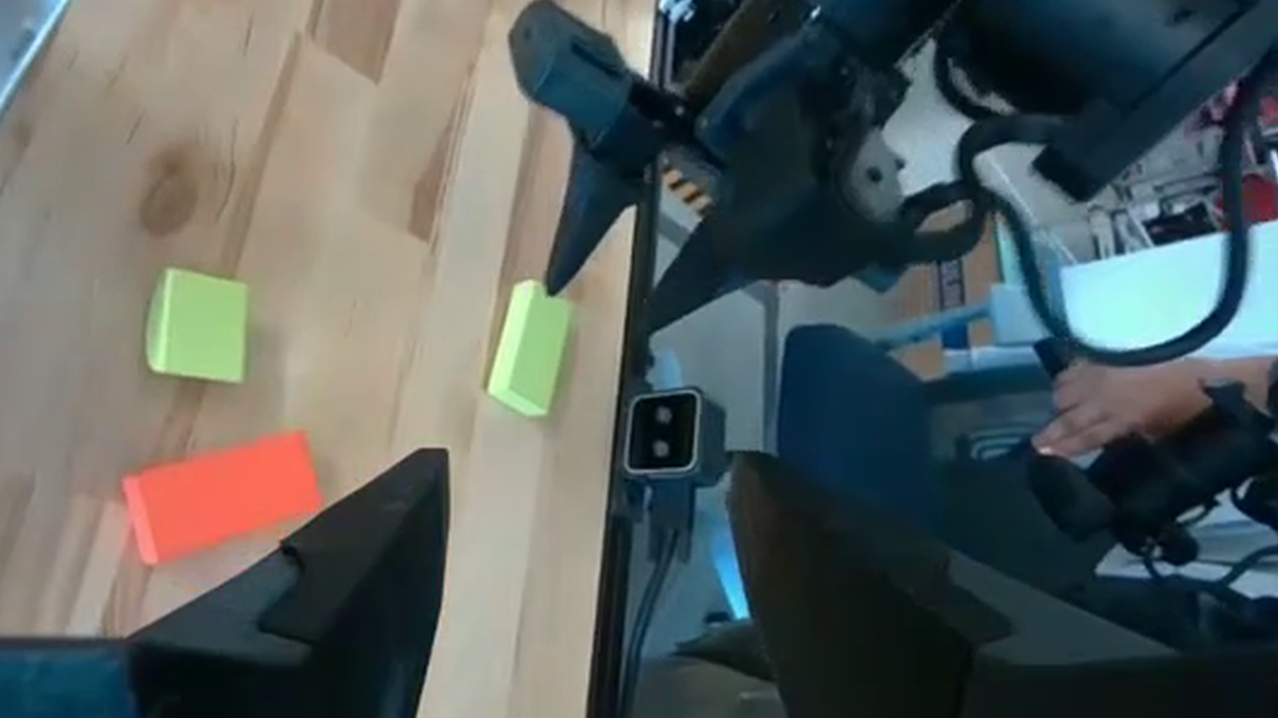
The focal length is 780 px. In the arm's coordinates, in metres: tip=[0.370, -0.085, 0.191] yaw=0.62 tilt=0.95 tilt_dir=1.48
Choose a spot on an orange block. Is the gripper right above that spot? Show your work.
Orange block: pixel (203, 499)
Spot straight below the gripper: (153, 553)
Gap right in the image ~ 0.013 m
Gap up in the image ~ 0.019 m
Image right, in the arm's axes = (cos(yaw), sin(yaw)) = (cos(0.62), sin(0.62)) = (0.814, 0.581)
Image up, in the arm's axes = (-sin(yaw), cos(yaw)) = (-0.581, 0.814)
Move = gap right * image right + gap up * image up = 0.013 * (0.814, 0.581) + 0.019 * (-0.581, 0.814) = (0.000, 0.023) m
Target = tip + move = (0.370, -0.085) + (0.000, 0.023) = (0.370, -0.062) m
Distance to move = sqrt(0.000**2 + 0.023**2) = 0.023 m
Lined up (within 0.02 m)? 0.023 >= 0.02, so no
